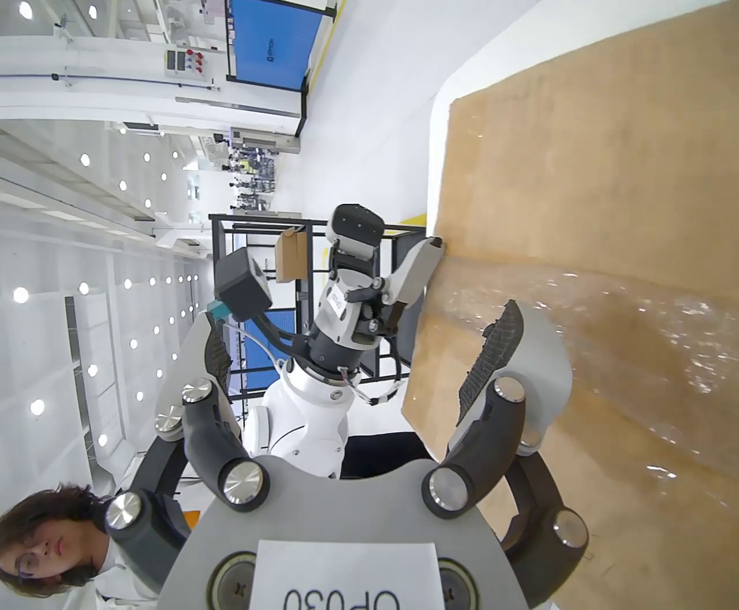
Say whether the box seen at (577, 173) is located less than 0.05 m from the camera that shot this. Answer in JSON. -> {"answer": false}
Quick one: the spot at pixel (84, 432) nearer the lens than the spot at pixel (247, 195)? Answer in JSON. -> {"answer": true}
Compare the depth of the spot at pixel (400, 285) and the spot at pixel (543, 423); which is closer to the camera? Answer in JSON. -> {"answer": "spot at pixel (543, 423)"}
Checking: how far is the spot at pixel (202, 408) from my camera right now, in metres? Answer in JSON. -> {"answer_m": 0.078}
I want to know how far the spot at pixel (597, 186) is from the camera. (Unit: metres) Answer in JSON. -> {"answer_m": 0.096}
